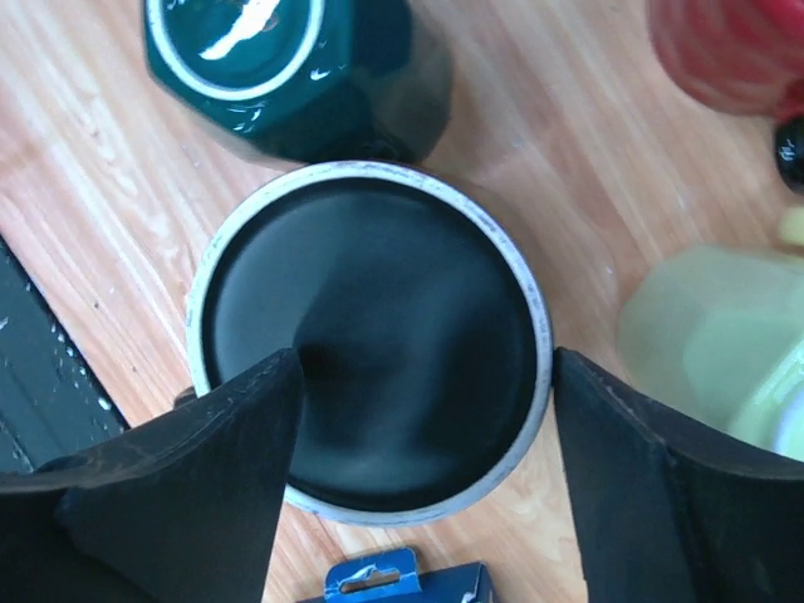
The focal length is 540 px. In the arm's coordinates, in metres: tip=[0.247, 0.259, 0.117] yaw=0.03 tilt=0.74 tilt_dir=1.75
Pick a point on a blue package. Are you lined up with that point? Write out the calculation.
Blue package: pixel (378, 578)
Going straight down, the gripper lands at: (405, 363)
Error right in the picture ≈ -0.034 m
Error up in the picture ≈ -0.140 m
Picture right, in the arm's axes = (cos(yaw), sin(yaw)) = (cos(0.03), sin(0.03)) = (1.000, 0.030)
Picture up, in the arm's axes = (-sin(yaw), cos(yaw)) = (-0.030, 1.000)
Move = error right × picture right + error up × picture up = -0.034 × (1.000, 0.030) + (-0.140) × (-0.030, 1.000) = (-0.030, -0.141) m
Target = tip + move = (0.247, 0.259) + (-0.030, -0.141) = (0.217, 0.118) m
Distance to move = √((-0.030)² + (-0.141)²) = 0.144 m
Lined up (within 0.02 m)? 0.144 ≥ 0.02, so no
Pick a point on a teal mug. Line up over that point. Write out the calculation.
Teal mug: pixel (315, 78)
Going straight down, the gripper lands at: (405, 363)
Error right in the picture ≈ -0.022 m
Error up in the picture ≈ 0.075 m
Picture right, in the arm's axes = (cos(yaw), sin(yaw)) = (cos(0.03), sin(0.03)) = (1.000, 0.030)
Picture up, in the arm's axes = (-sin(yaw), cos(yaw)) = (-0.030, 1.000)
Move = error right × picture right + error up × picture up = -0.022 × (1.000, 0.030) + 0.075 × (-0.030, 1.000) = (-0.024, 0.074) m
Target = tip + move = (0.247, 0.259) + (-0.024, 0.074) = (0.223, 0.333) m
Distance to move = √((-0.024)² + 0.074²) = 0.078 m
Lined up before moving (within 0.02 m)? 0.078 ≥ 0.02, so no
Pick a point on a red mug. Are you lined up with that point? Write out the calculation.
Red mug: pixel (751, 53)
Going straight down, the gripper lands at: (405, 363)
Error right in the picture ≈ 0.099 m
Error up in the picture ≈ 0.089 m
Picture right, in the arm's axes = (cos(yaw), sin(yaw)) = (cos(0.03), sin(0.03)) = (1.000, 0.030)
Picture up, in the arm's axes = (-sin(yaw), cos(yaw)) = (-0.030, 1.000)
Move = error right × picture right + error up × picture up = 0.099 × (1.000, 0.030) + 0.089 × (-0.030, 1.000) = (0.096, 0.092) m
Target = tip + move = (0.247, 0.259) + (0.096, 0.092) = (0.343, 0.351) m
Distance to move = √(0.096² + 0.092²) = 0.133 m
Lined up (within 0.02 m)? 0.133 ≥ 0.02, so no
